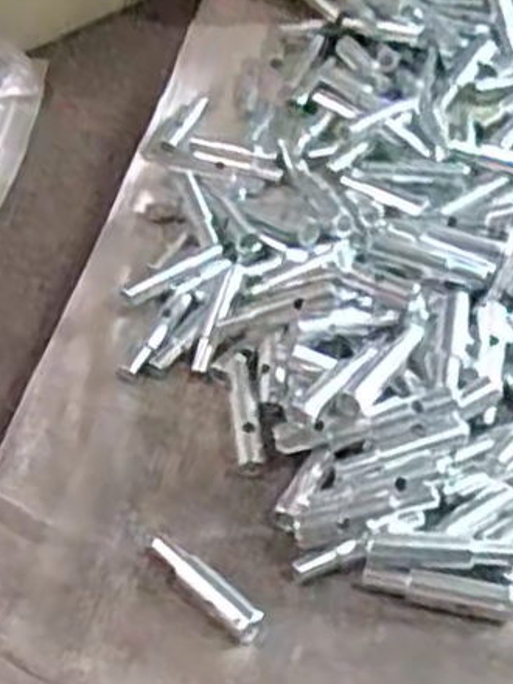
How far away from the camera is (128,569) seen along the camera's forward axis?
358 millimetres

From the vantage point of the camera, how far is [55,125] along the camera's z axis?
1.906 feet

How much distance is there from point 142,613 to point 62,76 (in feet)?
1.256

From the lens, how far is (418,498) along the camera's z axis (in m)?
0.359

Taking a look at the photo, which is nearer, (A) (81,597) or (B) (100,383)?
(A) (81,597)

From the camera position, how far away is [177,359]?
1.419 feet

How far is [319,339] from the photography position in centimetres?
41.2

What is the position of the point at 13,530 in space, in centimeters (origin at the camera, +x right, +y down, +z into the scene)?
(-9.2, 7.2, 37.2)

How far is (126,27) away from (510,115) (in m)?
0.256

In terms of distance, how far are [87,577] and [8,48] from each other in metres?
0.364

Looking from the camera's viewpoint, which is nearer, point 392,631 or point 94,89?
point 392,631

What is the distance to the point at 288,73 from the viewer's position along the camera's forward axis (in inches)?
23.31

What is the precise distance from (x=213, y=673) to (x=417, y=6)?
407mm

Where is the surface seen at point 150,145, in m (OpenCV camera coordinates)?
(-0.059, -0.108, 0.551)

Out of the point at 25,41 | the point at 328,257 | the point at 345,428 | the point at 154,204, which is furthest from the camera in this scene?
the point at 25,41

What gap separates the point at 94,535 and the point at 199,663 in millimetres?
67

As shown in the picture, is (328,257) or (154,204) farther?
(154,204)

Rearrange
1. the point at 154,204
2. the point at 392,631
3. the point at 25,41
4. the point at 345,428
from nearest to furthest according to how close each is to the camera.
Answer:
the point at 392,631 → the point at 345,428 → the point at 154,204 → the point at 25,41

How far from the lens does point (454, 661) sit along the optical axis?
1.081 feet

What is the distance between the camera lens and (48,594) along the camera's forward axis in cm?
35.3

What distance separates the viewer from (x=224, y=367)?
1.409ft

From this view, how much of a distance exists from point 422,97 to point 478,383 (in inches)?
8.49

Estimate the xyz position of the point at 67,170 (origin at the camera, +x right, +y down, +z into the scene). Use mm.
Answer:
(-104, -94, 547)
